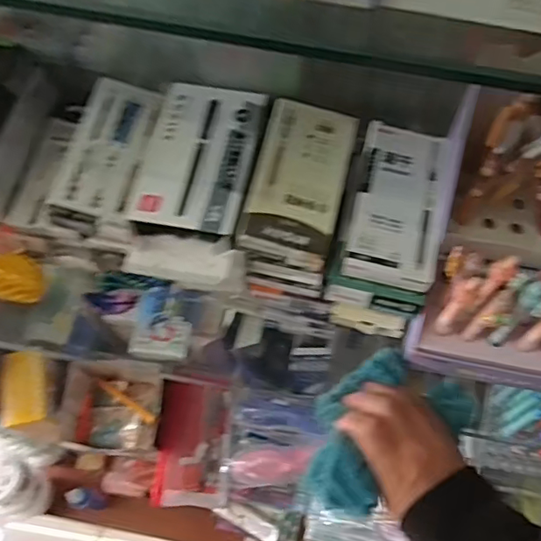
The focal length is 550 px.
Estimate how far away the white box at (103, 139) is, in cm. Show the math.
Endpoints: (127, 84), (79, 214)
Real span ~ 12.0 cm
Span in pixels = sqrt((127 - 79)**2 + (214 - 84)**2) = 139 px
Depth = focal length * real span / span in pixels = 550 * 12.0 / 139 = 47.5 cm
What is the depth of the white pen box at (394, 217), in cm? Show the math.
Endpoints: (415, 132), (382, 284)
Real span ~ 13.1 cm
Span in pixels = sqrt((415 - 382)**2 + (284 - 132)**2) = 156 px
Depth = focal length * real span / span in pixels = 550 * 13.1 / 156 = 46.2 cm
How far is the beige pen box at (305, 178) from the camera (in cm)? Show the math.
Endpoints: (316, 107), (282, 244)
Real span ~ 12.1 cm
Span in pixels = sqrt((316 - 282)**2 + (244 - 107)**2) = 141 px
Depth = focal length * real span / span in pixels = 550 * 12.1 / 141 = 47.2 cm
